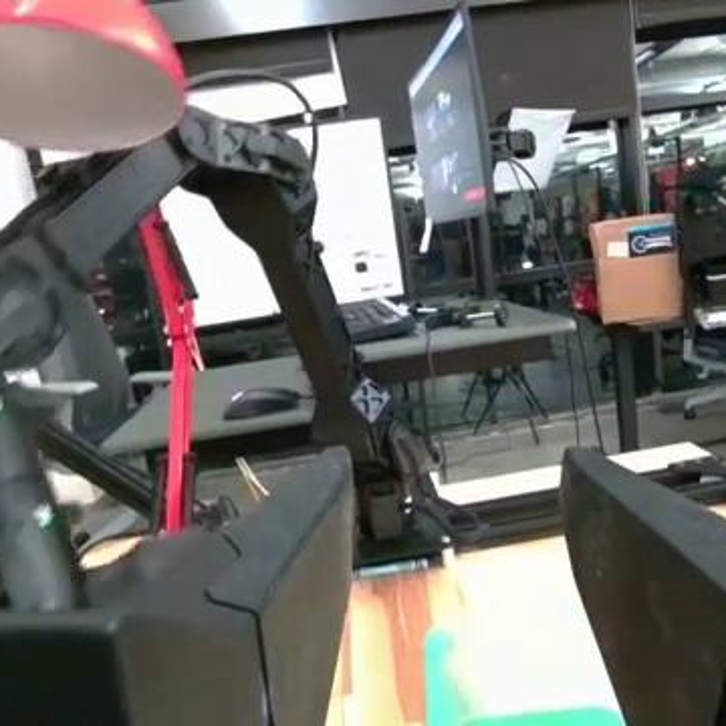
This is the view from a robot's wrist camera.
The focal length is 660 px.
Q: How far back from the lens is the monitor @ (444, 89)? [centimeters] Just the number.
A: 115.5
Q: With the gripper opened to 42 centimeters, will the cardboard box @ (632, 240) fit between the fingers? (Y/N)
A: Y.
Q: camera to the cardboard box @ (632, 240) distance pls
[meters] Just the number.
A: 2.245
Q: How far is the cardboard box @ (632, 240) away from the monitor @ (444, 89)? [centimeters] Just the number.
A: 130.1
